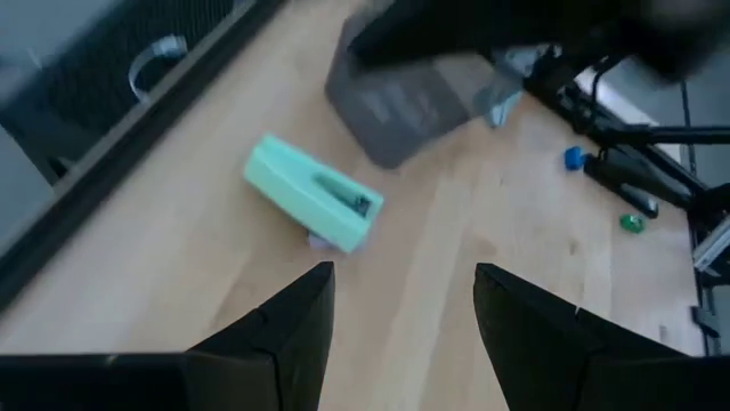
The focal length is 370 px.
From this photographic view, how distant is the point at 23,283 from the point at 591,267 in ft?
1.871

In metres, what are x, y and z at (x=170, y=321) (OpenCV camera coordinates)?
(-0.142, 0.080, 0.264)

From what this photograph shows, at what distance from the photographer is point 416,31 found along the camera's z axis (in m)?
0.123

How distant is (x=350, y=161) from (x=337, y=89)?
2.95 inches

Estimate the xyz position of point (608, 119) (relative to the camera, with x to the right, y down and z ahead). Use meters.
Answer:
(0.394, -0.148, 0.599)

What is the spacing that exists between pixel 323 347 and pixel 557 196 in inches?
19.63

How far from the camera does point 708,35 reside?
0.103 metres

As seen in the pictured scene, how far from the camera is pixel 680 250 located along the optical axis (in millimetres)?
588

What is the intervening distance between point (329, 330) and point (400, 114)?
0.869 ft

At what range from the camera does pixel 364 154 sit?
1.293ft

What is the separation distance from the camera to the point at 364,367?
1.022ft

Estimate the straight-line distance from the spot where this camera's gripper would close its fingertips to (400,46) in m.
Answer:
0.077

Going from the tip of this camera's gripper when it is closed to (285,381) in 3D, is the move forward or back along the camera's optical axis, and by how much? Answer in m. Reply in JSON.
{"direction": "back", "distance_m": 0.045}

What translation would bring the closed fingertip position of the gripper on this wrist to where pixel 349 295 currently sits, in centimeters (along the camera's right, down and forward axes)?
(-2.6, 5.7, 22.0)

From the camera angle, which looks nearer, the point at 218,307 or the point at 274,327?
the point at 274,327

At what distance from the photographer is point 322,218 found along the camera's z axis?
30.1 cm

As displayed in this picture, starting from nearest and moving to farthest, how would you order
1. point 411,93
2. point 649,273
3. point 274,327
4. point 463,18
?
point 274,327 < point 463,18 < point 411,93 < point 649,273

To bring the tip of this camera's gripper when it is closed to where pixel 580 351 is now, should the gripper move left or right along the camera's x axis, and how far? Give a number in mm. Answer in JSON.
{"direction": "right", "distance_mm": 25}

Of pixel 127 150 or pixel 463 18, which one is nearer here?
pixel 463 18

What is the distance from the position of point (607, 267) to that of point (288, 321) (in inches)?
21.57

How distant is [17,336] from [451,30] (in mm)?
300

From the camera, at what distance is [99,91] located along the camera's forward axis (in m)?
0.572

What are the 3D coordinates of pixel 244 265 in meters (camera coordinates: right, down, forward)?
(-0.100, 0.045, 0.300)

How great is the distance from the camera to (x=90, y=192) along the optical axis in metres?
0.263

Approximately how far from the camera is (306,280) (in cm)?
9.2

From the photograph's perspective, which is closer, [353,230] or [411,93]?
[353,230]

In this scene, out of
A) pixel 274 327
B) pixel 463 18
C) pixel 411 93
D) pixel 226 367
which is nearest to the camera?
pixel 226 367
